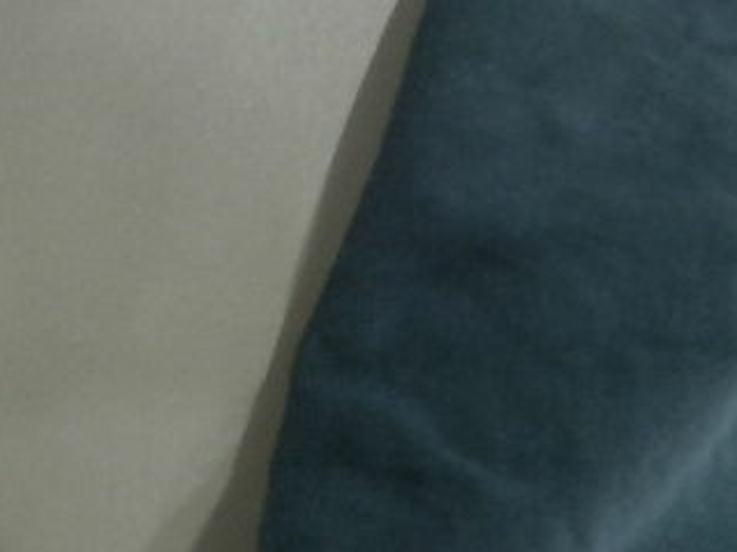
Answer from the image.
> What's the distance from my viewpoint to the surface at column 516, row 474?
Approx. 19.2 centimeters.
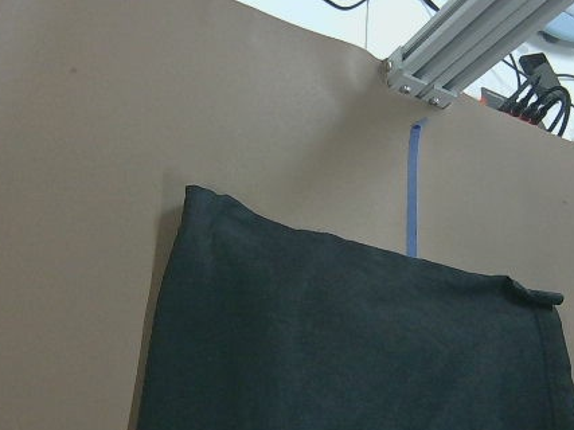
> What's the distance from my viewpoint to the surface at column 354, row 221?
Approx. 49.0 centimeters.
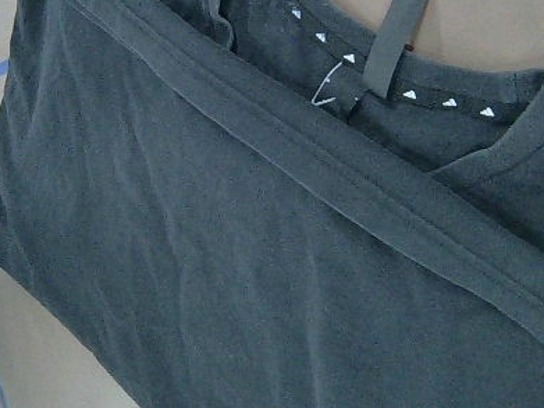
> What's the distance from my viewpoint to the surface at column 127, row 18?
Approx. 40.3 centimeters.
